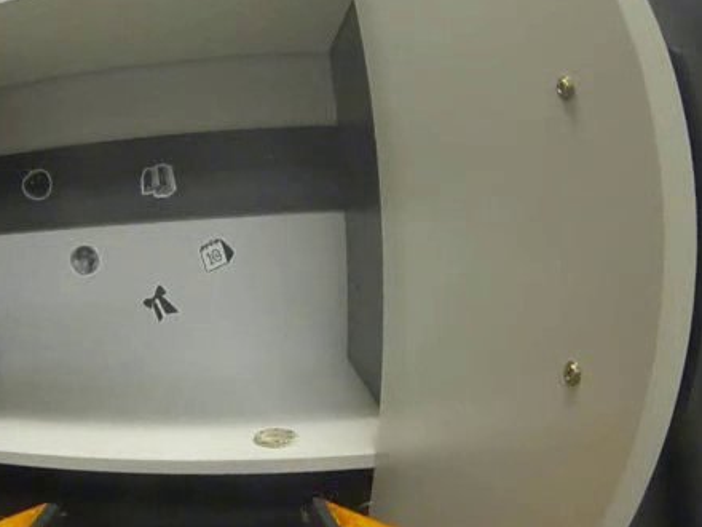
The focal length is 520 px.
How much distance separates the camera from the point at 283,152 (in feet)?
2.088

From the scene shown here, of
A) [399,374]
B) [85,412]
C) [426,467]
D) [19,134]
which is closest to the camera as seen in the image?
[426,467]

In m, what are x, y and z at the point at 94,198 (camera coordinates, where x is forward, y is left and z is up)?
(0.590, 0.324, 0.100)

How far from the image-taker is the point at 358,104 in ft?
1.695

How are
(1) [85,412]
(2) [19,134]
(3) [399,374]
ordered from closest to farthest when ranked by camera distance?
(3) [399,374] → (1) [85,412] → (2) [19,134]

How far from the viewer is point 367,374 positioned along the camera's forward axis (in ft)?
1.761

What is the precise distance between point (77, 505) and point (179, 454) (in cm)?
30.0

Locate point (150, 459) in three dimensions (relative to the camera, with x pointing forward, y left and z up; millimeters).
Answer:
(346, 148, -175)

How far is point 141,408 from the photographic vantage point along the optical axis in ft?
1.481

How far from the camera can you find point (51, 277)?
1.919 feet

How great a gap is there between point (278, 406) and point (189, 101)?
1.450 ft

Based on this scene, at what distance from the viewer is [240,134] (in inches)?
24.57

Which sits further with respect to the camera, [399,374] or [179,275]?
[179,275]

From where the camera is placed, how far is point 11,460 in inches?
12.68

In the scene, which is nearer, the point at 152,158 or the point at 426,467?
the point at 426,467

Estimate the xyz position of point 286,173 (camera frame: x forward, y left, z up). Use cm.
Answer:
(63.9, 7.8, 13.1)

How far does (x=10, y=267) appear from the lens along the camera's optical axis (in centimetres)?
57.1

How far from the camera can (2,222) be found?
0.563 meters

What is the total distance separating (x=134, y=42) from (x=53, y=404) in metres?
0.476

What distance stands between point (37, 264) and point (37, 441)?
327 millimetres

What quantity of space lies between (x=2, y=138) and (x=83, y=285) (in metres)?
0.267

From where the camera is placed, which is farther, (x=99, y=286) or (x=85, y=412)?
(x=99, y=286)

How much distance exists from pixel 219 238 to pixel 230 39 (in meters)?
0.285
